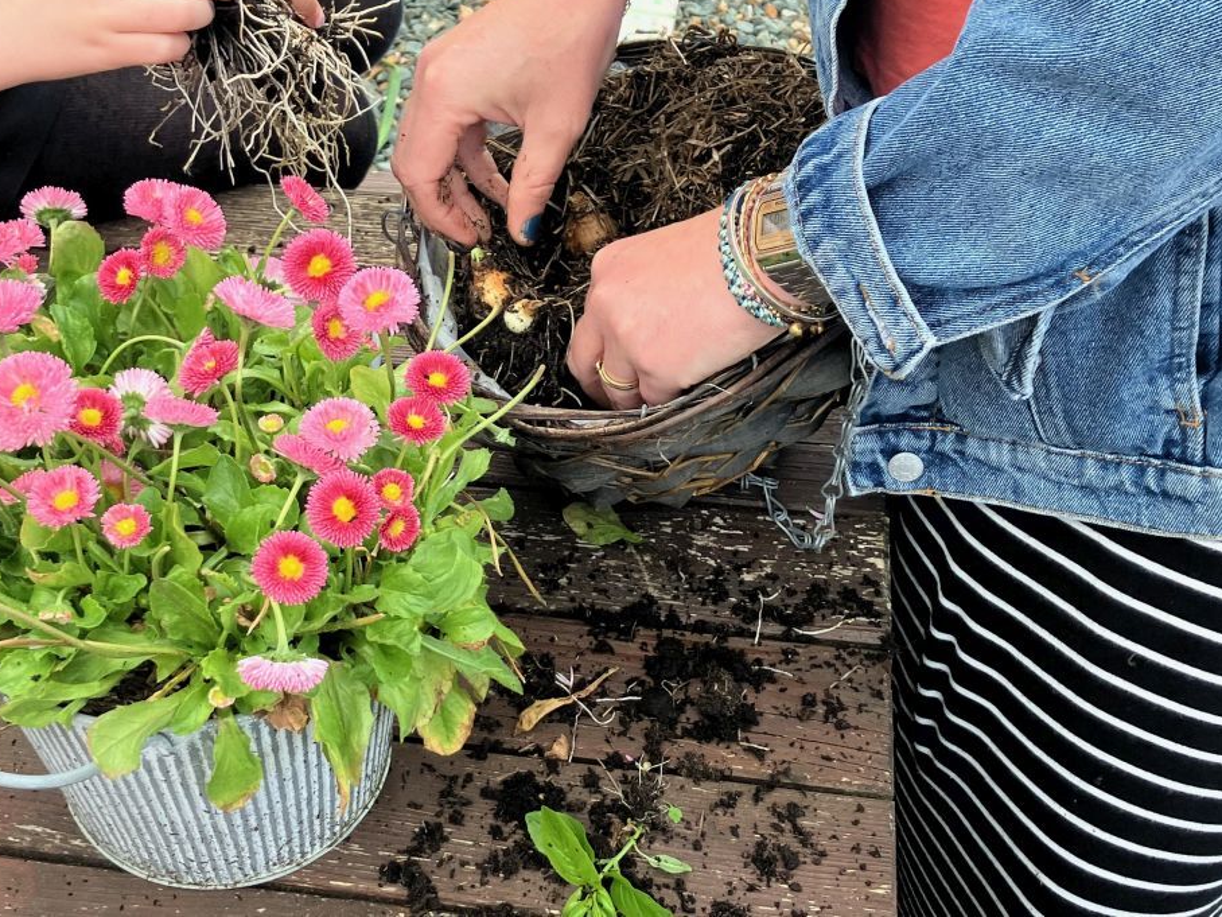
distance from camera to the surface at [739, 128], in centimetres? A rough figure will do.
87 cm

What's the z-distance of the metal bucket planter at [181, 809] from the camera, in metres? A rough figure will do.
0.61 m

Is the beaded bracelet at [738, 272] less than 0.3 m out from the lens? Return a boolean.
false

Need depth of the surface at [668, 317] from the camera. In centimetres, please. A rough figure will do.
68 cm

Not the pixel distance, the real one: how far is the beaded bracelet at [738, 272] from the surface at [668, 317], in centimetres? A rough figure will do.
4 cm

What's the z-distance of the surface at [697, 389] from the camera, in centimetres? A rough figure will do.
68 cm

